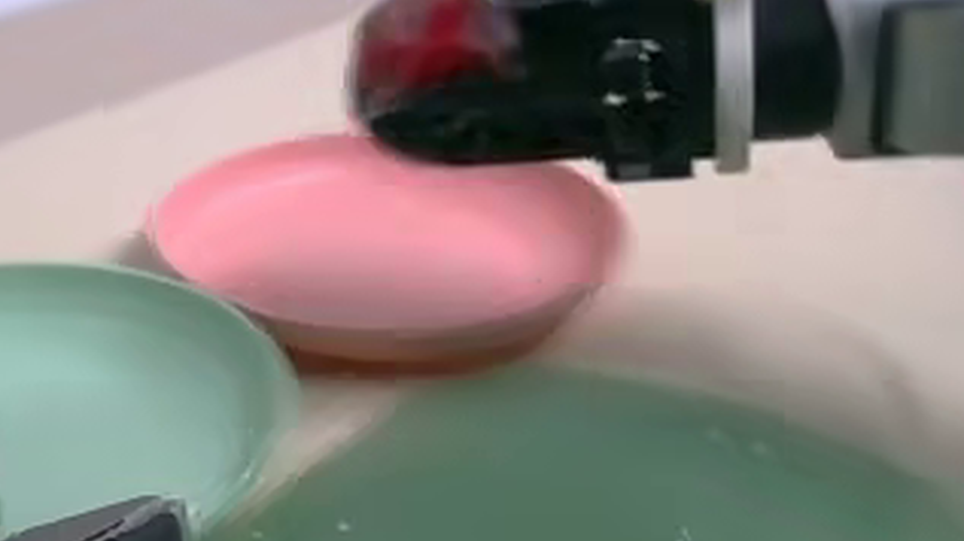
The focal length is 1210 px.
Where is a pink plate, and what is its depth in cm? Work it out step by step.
Pixel: (366, 253)
Edge pixels: (150, 221), (599, 283)
Size in pixels = sqrt((599 - 150)^2 + (283 - 221)^2) = 453 px
Physical size ≈ 18.4 cm
Depth = focal length * physical size / size in pixels = 1210 * 18.4 / 453 = 49.1 cm
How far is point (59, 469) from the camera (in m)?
0.365
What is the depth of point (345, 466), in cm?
37.4
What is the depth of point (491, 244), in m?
0.515
